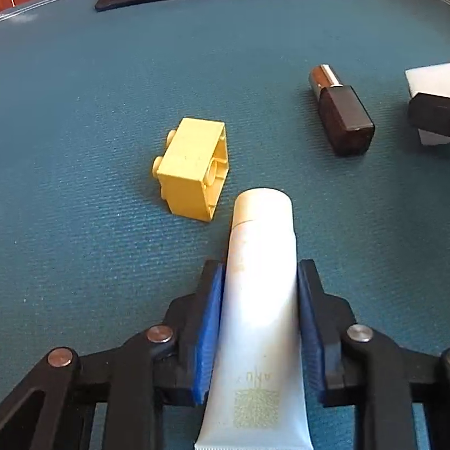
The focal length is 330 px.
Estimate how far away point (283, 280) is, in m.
0.11
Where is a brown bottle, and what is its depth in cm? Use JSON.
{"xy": [350, 129], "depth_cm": 15.7}
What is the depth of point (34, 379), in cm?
5.3
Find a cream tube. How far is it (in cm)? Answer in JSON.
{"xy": [256, 408], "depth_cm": 7.8}
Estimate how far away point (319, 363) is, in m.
0.07
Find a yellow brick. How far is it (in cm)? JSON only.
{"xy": [189, 173], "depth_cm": 12.3}
